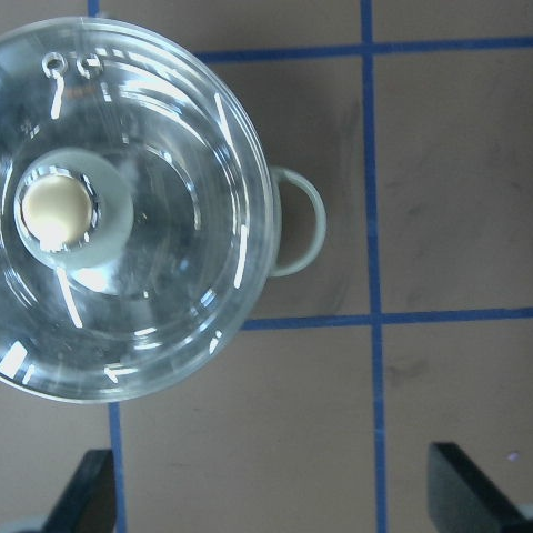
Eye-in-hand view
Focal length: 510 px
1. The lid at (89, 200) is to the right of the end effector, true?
no
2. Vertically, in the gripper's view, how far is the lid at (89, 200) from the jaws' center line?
Nudge it 84 mm up.
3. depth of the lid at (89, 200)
I'd say 295 mm.
